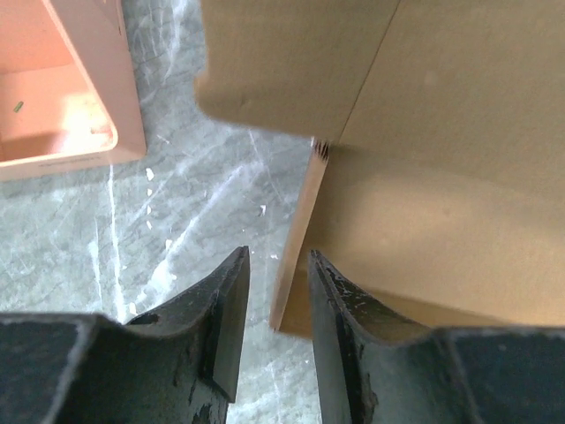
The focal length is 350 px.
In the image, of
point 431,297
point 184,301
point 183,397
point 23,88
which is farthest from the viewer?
point 23,88

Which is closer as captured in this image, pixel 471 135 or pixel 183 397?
pixel 183 397

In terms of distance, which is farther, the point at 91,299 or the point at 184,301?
the point at 91,299

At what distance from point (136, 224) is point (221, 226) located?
0.167 ft

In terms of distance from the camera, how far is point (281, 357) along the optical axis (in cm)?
21.6

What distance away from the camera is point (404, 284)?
175mm

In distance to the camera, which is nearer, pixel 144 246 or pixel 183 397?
pixel 183 397

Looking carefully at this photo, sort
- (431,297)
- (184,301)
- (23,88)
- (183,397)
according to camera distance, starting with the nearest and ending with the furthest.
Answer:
(183,397), (184,301), (431,297), (23,88)

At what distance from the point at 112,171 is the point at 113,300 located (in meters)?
0.078

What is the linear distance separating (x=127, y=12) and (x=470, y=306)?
0.253m

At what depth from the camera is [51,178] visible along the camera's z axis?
0.670 ft

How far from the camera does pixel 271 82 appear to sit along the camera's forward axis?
0.094 metres

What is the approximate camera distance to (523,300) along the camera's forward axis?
6.82 inches

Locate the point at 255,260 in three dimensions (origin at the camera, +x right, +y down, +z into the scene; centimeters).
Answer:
(-1.6, 2.8, 21.3)

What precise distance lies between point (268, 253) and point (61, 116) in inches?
5.78

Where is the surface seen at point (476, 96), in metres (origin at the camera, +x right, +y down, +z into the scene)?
(0.054, -0.032, 0.094)

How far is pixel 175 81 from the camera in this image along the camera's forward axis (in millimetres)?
206

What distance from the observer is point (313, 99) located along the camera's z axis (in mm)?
99

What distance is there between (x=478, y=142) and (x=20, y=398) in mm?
118

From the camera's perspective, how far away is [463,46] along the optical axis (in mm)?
84

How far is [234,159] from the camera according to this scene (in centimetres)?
21.0

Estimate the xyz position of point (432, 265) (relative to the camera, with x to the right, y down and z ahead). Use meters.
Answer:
(0.074, 0.025, 0.170)

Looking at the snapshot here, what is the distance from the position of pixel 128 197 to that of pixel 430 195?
16.7 cm
